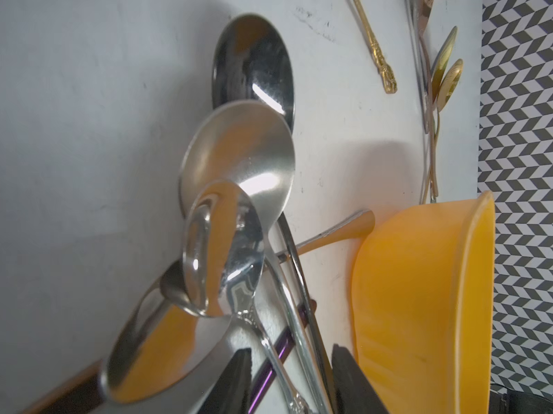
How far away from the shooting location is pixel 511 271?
0.556 m

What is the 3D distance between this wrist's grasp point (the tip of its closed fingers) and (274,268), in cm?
3.5

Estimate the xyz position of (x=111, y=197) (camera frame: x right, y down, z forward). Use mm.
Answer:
(-50, -2, 73)

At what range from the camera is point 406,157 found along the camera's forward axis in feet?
0.826

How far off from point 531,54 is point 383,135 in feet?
2.069

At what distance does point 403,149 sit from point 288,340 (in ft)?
0.710

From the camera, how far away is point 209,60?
0.093 meters

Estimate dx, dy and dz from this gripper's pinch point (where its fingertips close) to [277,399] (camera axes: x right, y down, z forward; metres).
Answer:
(-0.002, 0.040, 0.026)

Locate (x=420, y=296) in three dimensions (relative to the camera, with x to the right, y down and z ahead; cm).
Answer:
(7.7, 4.5, 12.1)

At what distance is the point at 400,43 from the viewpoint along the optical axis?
238 millimetres

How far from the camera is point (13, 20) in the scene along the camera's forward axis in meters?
0.061

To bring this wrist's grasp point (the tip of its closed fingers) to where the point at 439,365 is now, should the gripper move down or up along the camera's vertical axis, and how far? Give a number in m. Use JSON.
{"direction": "down", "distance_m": 0.018}

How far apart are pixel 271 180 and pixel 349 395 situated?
0.072m

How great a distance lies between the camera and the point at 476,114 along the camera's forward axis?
55.3 cm

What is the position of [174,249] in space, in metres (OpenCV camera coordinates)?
(-0.037, 0.015, 0.085)

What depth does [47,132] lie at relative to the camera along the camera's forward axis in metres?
0.064

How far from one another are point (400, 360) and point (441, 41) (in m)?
0.408

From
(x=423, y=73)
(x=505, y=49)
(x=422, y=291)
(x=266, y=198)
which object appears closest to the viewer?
(x=266, y=198)

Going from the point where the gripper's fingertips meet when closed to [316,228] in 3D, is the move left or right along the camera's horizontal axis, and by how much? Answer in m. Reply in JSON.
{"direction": "right", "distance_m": 0.023}

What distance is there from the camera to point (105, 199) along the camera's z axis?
2.82 inches

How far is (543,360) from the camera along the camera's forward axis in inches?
20.78

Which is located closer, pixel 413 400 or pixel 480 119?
pixel 413 400

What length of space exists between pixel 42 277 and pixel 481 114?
2.709ft

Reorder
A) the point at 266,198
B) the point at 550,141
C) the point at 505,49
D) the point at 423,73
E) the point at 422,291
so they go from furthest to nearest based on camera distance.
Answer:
the point at 505,49
the point at 550,141
the point at 423,73
the point at 422,291
the point at 266,198

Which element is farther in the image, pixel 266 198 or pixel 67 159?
pixel 266 198

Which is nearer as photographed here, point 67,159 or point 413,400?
point 67,159
